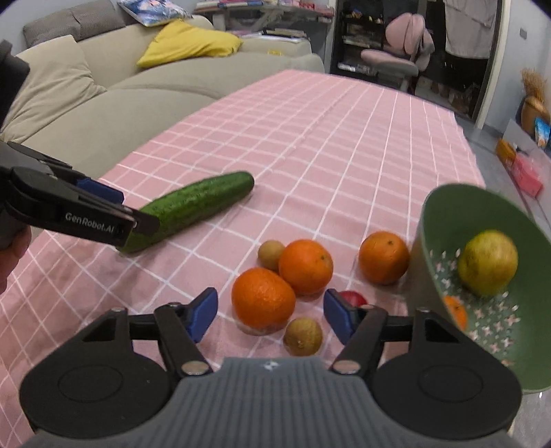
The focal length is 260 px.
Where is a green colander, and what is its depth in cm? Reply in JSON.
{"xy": [479, 210], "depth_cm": 20.0}
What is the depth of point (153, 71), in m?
0.803
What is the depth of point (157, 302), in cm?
19.5
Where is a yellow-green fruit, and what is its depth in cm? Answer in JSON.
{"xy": [488, 260], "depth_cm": 17.0}
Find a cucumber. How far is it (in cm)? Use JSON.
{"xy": [192, 204], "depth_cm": 23.7}
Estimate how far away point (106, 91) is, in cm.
69.7
